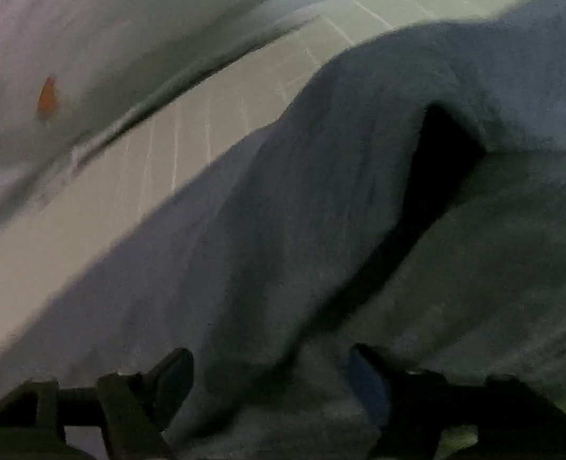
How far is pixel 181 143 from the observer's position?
0.36m

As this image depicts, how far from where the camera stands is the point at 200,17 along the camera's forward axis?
0.37m

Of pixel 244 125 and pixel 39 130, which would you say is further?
pixel 39 130

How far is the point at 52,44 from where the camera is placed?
329 millimetres

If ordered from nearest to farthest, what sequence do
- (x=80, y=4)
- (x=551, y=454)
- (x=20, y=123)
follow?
1. (x=551, y=454)
2. (x=80, y=4)
3. (x=20, y=123)

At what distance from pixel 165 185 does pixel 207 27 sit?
0.19 meters

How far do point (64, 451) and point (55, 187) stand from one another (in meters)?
0.51

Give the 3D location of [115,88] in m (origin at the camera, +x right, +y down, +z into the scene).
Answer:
(-0.191, -0.166, 0.402)

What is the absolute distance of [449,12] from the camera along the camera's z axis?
281 mm

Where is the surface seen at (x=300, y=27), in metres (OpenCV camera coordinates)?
(0.020, -0.217, 0.382)

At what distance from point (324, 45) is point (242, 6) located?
112 millimetres

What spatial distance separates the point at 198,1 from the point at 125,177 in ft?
0.65

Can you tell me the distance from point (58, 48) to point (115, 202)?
0.606ft

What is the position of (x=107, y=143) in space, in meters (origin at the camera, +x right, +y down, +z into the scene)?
(-0.219, -0.111, 0.448)

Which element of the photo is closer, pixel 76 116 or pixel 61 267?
pixel 61 267

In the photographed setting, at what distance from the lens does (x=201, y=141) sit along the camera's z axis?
1.115 ft

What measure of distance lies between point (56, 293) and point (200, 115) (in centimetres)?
22.3

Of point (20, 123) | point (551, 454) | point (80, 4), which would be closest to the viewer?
point (551, 454)

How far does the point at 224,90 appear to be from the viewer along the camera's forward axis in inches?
14.87

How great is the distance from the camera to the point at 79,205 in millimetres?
401

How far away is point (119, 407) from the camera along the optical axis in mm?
71

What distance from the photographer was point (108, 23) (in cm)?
33.4
